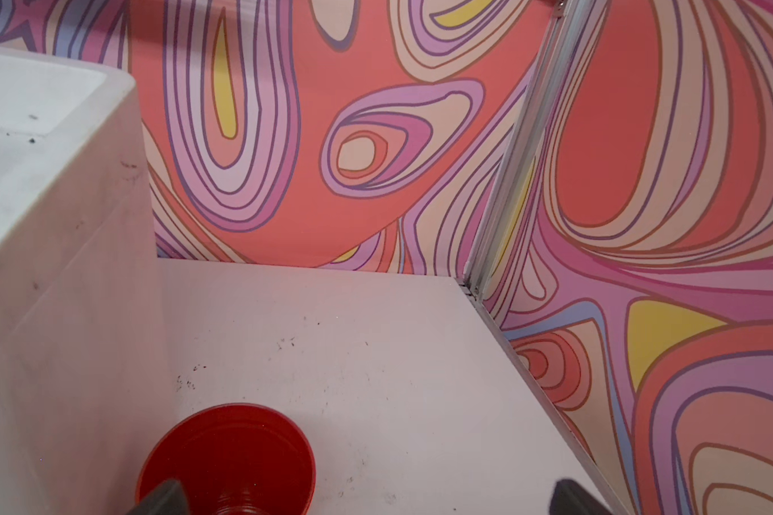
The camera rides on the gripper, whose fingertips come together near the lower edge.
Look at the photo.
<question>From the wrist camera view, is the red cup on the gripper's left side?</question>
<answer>Yes</answer>
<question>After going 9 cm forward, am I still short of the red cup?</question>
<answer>Yes</answer>
